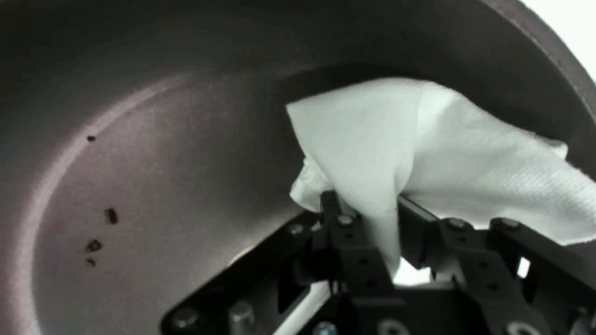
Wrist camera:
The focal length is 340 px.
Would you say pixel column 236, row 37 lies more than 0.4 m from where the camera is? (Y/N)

N.

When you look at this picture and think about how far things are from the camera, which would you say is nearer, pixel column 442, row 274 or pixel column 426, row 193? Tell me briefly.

Pixel column 442, row 274.

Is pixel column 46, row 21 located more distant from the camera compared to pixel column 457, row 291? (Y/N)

Y.

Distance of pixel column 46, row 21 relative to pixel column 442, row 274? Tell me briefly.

My estimate is 0.177 m.

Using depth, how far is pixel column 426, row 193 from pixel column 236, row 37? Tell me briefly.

Close to 0.117 m.

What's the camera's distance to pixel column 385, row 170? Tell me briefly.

Its depth is about 0.150 m.

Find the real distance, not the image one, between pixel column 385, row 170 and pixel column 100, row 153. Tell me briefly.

I'd say 0.139 m.

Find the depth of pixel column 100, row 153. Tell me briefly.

Close to 0.171 m.

